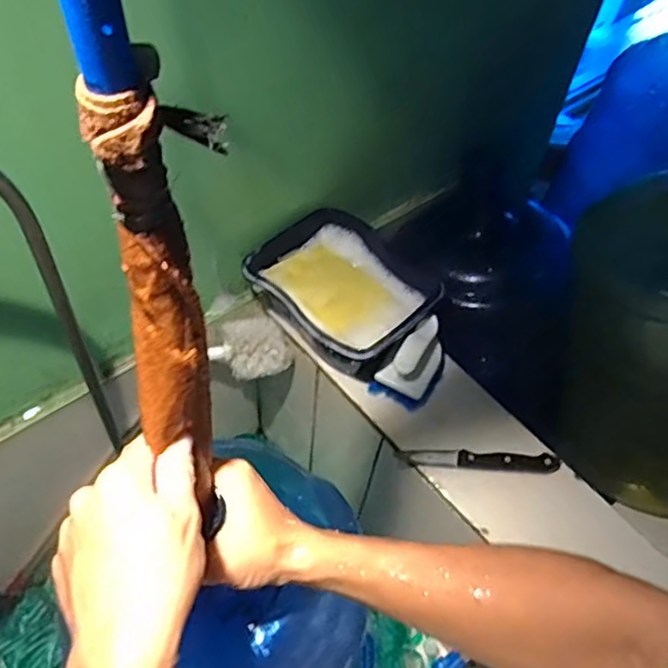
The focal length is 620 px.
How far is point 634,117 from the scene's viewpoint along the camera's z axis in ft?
2.638

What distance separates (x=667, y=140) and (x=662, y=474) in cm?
41.8

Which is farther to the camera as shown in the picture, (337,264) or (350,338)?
(337,264)

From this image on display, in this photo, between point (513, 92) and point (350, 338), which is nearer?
point (350, 338)

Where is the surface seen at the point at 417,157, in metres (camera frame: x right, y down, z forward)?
(0.148, -0.311, 1.100)

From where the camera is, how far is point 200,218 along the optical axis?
0.727 metres

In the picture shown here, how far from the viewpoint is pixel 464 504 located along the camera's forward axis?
26.01 inches

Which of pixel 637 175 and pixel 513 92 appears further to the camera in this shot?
pixel 513 92

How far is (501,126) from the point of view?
1.095 m

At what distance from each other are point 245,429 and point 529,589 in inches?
28.71

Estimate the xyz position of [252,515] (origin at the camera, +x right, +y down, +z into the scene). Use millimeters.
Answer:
(-55, 122, 420)

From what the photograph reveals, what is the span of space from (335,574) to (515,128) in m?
0.920

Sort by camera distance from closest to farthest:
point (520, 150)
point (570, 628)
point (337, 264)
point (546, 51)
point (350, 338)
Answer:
point (570, 628)
point (350, 338)
point (337, 264)
point (546, 51)
point (520, 150)

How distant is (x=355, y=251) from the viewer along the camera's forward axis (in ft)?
2.586

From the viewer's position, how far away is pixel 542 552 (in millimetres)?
411

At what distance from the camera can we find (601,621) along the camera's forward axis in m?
0.368

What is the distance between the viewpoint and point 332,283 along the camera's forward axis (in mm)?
769

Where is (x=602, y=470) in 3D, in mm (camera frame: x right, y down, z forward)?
(364, 186, 847)

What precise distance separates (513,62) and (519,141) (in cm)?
14.1

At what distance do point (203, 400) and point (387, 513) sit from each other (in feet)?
1.608

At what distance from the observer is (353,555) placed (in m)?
0.422

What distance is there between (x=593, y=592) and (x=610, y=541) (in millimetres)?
301

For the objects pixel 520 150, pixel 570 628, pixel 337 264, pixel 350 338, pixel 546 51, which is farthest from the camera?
pixel 520 150
